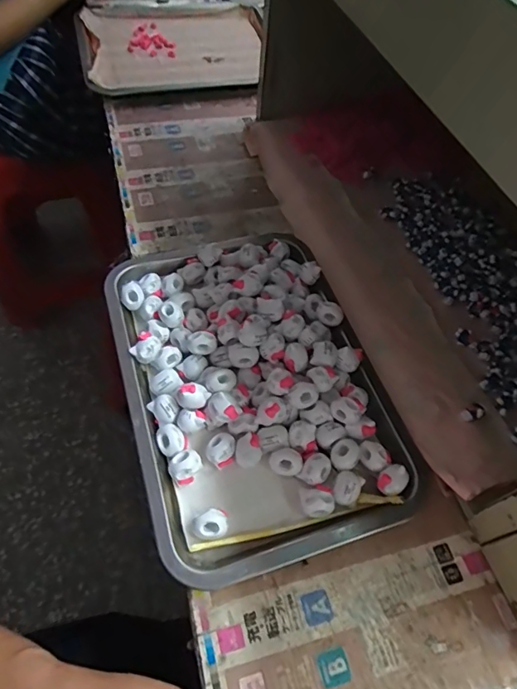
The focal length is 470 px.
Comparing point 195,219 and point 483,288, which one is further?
point 195,219

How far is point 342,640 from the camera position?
1.043ft

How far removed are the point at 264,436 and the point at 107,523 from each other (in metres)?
0.785

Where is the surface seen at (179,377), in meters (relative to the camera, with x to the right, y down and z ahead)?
(-0.069, 0.028, 0.406)

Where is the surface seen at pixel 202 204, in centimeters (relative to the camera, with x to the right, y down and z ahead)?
(-6.8, -17.1, 56.8)

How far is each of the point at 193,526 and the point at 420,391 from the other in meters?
0.223

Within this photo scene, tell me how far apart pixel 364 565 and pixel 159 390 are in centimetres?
20.9

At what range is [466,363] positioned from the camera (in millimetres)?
434

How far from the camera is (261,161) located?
2.018 ft

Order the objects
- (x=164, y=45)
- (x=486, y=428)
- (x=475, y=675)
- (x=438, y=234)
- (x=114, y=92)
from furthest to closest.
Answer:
(x=164, y=45) > (x=114, y=92) > (x=438, y=234) > (x=486, y=428) > (x=475, y=675)

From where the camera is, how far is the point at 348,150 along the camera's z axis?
0.582 m

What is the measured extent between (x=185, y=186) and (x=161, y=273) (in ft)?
0.549

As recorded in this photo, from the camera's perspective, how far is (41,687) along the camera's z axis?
0.784 feet

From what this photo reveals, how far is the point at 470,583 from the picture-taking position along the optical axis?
345 millimetres

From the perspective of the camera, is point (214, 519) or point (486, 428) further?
point (486, 428)

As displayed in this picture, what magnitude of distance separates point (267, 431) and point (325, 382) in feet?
0.205

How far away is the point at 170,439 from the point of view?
36.7 cm

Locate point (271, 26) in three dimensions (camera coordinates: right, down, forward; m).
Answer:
(0.015, -0.378, 0.554)

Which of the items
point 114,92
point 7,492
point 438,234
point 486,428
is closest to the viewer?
point 486,428

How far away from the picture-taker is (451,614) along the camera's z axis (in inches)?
13.10

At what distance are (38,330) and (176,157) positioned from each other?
878mm

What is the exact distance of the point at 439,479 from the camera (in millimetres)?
383

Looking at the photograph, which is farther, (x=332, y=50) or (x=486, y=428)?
(x=332, y=50)
